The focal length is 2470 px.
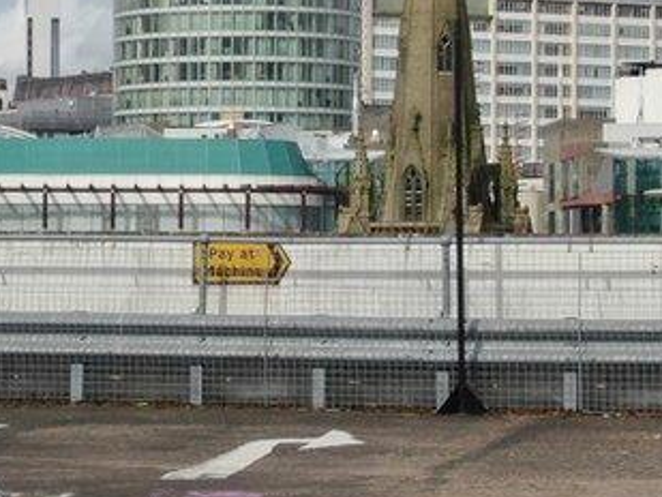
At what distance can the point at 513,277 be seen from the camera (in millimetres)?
25832

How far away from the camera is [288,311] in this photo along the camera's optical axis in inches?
1035

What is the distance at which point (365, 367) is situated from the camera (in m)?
24.7

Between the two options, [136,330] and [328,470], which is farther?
[136,330]

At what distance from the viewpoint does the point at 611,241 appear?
25655 millimetres

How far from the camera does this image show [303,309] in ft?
86.2

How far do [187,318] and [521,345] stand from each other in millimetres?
3322

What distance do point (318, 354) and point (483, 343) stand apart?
1628mm

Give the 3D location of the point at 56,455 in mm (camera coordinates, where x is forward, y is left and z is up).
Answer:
(18914, 2100, -1588)

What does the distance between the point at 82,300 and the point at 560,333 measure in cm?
518

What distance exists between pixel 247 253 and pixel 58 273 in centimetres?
202

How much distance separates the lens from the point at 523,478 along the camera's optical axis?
17243 millimetres

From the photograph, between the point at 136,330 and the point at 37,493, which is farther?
the point at 136,330

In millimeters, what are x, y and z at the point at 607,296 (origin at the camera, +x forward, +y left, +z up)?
(25530, -2798, -485)

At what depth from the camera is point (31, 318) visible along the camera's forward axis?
25.0 metres

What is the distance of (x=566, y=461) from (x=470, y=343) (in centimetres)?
585

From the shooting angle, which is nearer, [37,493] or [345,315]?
[37,493]

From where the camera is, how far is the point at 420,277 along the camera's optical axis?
25936 mm

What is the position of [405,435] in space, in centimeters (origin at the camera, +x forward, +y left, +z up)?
(2130, -63, -160)

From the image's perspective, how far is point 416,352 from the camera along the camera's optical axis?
80.5 ft

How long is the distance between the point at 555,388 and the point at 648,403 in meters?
0.89
